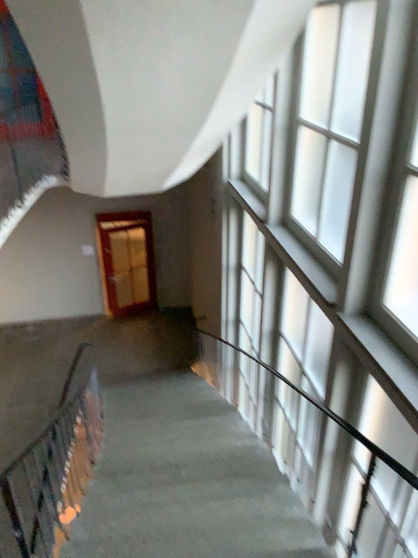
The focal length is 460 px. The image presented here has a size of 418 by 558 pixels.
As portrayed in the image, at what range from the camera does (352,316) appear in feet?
9.71

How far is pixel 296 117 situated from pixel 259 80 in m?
1.03

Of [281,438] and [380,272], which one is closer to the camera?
[380,272]

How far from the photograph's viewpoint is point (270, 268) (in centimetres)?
481

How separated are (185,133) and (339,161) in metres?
1.23

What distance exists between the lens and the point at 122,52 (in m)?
2.39

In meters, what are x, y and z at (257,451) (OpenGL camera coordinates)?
(0.47, -1.72, -4.47)

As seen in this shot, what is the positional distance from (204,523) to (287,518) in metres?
0.56

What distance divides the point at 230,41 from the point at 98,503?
10.9 feet

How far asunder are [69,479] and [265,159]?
3.07 meters

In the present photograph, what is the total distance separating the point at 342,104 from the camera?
3.20 metres

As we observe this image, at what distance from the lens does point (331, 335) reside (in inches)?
129

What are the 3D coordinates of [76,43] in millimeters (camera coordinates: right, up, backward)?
(-667, 1159, -2338)

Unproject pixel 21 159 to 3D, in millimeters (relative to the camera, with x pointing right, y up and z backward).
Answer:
(-1884, 1149, -4672)

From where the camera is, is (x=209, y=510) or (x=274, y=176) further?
(x=274, y=176)

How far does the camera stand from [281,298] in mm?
4832

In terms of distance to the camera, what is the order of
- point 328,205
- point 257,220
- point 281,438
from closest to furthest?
1. point 328,205
2. point 281,438
3. point 257,220

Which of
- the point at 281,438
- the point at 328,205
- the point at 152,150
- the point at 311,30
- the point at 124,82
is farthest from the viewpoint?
the point at 281,438

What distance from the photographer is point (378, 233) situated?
2684 millimetres

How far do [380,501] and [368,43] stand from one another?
286cm

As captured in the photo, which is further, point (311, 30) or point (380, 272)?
point (311, 30)

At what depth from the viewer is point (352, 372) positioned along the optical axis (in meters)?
3.12

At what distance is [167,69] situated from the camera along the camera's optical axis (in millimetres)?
2596
